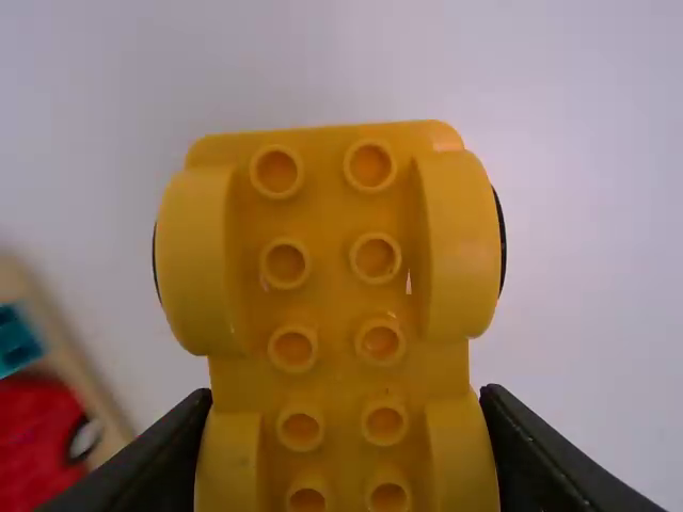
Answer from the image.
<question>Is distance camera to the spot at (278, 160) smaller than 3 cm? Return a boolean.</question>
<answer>false</answer>
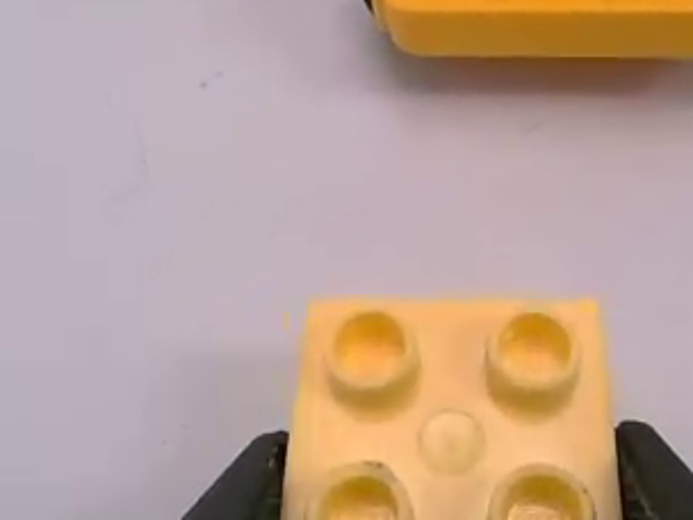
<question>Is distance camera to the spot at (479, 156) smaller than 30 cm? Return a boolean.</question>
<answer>true</answer>
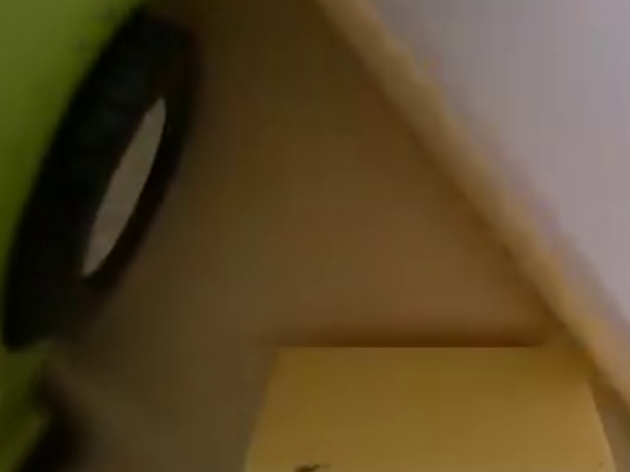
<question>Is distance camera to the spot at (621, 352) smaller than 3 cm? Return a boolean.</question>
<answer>false</answer>
